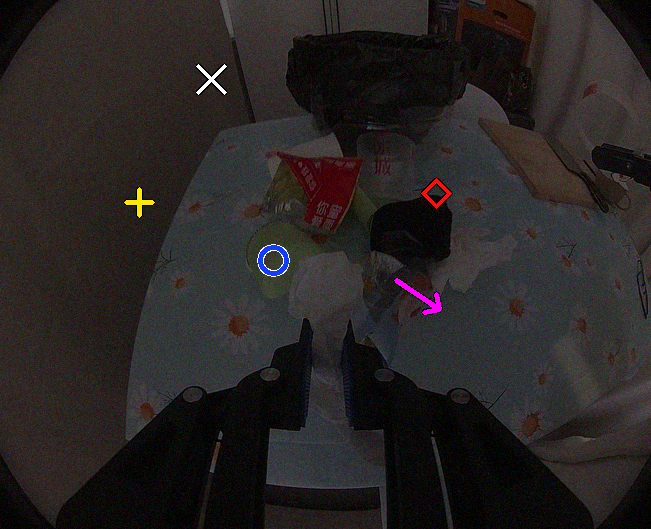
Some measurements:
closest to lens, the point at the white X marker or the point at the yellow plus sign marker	the point at the yellow plus sign marker
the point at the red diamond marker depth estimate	0.316 metres
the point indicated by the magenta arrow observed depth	0.231 metres
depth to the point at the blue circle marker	0.204 metres
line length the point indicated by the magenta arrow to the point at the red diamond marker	0.173 metres
